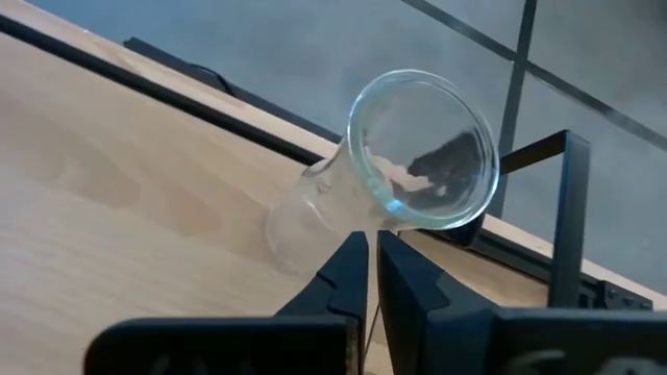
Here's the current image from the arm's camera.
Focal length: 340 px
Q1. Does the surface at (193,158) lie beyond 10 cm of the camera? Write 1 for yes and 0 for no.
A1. 1

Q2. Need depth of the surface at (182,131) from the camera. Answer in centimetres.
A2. 21.4 cm.

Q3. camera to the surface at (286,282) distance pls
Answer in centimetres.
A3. 20.8 cm.

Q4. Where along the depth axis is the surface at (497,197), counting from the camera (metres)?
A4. 1.388 m.

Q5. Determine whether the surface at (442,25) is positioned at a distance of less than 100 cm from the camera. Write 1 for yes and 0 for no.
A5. 0

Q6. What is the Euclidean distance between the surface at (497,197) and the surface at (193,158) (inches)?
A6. 54.9 in.

